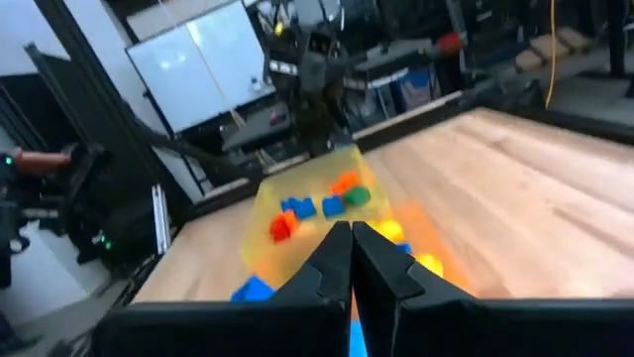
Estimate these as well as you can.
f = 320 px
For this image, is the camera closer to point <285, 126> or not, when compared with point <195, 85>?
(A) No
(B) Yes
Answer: (B) Yes
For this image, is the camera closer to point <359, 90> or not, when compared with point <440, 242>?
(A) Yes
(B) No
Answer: (B) No
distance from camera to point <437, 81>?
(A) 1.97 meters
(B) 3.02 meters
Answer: (B) 3.02 meters
